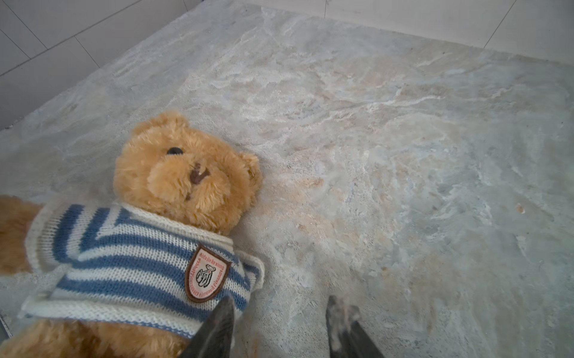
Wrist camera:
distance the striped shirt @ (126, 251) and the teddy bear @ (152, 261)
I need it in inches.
Approx. 0.7 in
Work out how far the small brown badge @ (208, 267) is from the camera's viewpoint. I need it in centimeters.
Approx. 16.1 cm
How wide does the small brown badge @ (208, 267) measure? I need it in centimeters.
Approx. 3.1 cm
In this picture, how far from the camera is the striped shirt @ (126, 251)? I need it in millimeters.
Approx. 140 mm
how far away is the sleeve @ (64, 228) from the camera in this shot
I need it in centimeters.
Approx. 13.9 cm
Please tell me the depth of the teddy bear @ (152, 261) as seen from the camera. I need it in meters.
Approx. 0.142 m
